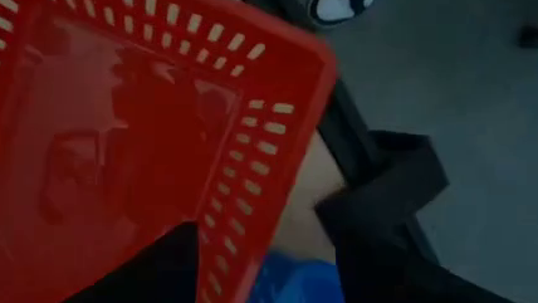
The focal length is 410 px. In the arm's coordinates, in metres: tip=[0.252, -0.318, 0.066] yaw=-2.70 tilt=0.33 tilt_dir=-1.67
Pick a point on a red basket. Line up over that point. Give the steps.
Red basket: pixel (72, 159)
Spot straight below the gripper: (263, 234)
Offset right in the picture ≈ -0.066 m
Offset up in the picture ≈ 0.022 m
Picture right, in the arm's axes = (cos(yaw), sin(yaw)) = (cos(-2.70), sin(-2.70)) = (-0.904, -0.427)
Picture up, in the arm's axes = (-sin(yaw), cos(yaw)) = (0.427, -0.904)
Move = offset right * picture right + offset up * picture up = -0.066 * (-0.904, -0.427) + 0.022 * (0.427, -0.904) = (0.069, 0.008) m
Goal = tip + move = (0.252, -0.318) + (0.069, 0.008) = (0.321, -0.310) m
Distance to move = sqrt(0.069^2 + 0.008^2) = 0.069 m
Lined up to begin with (within 0.02 m)? 0.069 >= 0.02, so no
